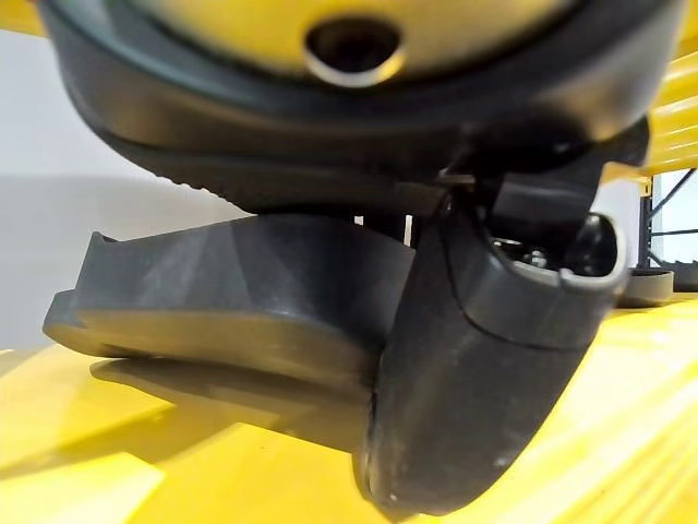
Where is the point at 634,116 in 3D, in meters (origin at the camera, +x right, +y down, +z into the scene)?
(0.045, -0.026, 0.055)

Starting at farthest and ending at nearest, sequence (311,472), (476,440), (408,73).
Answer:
(311,472), (476,440), (408,73)

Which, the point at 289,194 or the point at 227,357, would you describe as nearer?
the point at 289,194

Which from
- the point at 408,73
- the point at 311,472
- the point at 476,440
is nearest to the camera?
the point at 408,73

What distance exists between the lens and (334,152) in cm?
5.6

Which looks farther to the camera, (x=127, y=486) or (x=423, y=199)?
(x=127, y=486)

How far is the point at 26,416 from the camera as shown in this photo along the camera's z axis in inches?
5.99

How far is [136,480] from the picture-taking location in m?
0.113

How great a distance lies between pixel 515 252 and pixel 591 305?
0.049 feet

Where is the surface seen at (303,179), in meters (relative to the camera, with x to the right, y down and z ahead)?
(-0.012, -0.018, 0.064)

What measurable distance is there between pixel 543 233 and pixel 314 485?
0.097m

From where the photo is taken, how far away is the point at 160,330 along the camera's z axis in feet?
0.393

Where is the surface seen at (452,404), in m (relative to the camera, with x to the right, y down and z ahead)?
(0.018, 0.026, 0.066)

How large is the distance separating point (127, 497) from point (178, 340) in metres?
0.052

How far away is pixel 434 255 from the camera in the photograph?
0.069m

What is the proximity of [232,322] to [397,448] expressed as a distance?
56 millimetres

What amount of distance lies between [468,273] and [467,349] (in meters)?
0.014

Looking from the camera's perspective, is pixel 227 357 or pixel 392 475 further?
pixel 227 357

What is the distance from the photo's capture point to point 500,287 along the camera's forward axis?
5.6 centimetres

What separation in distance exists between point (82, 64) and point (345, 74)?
0.123 feet

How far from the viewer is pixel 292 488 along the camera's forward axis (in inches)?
4.07

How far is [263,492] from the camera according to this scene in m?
0.105

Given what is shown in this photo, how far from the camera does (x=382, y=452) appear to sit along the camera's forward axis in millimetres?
82
